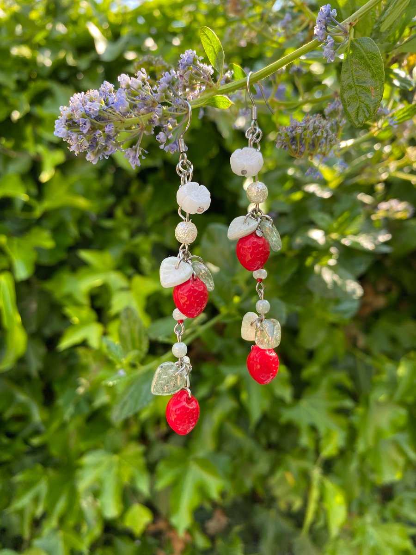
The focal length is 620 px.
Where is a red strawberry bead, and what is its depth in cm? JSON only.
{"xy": [182, 412], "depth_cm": 18.6}
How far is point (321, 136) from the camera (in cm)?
19.7
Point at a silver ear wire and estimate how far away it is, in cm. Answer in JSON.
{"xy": [184, 131], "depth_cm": 17.8}
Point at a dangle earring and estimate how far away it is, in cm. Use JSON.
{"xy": [185, 295], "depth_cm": 18.1}
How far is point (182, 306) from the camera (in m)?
0.182
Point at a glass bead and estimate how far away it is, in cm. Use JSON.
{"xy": [191, 297], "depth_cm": 18.1}
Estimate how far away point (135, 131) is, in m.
0.182
